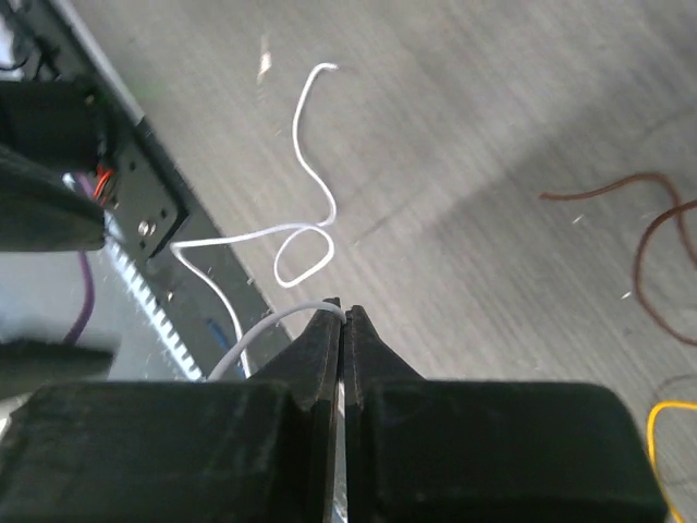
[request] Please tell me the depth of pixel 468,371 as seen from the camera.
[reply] That's 20.8 centimeters.
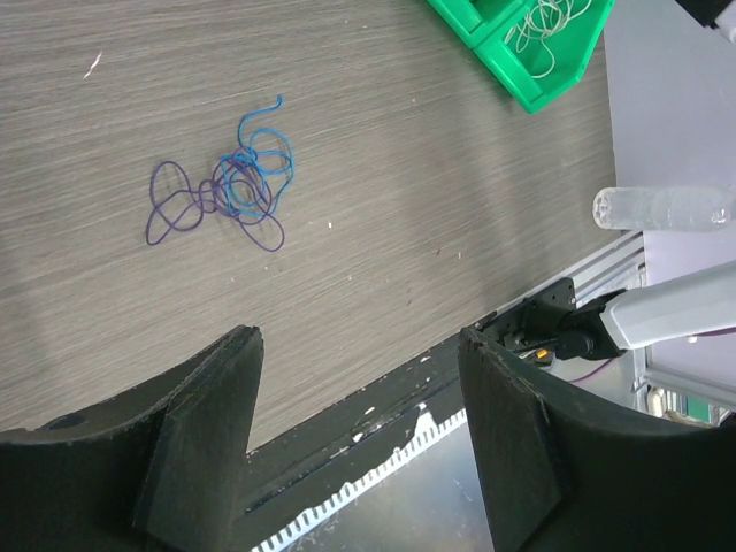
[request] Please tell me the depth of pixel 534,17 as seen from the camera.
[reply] That's 56.9 centimeters.
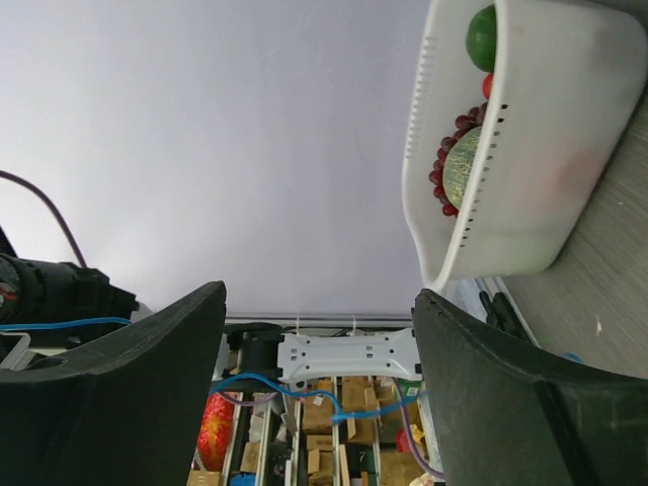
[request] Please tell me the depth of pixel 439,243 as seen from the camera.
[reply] That's 57.8 centimeters.
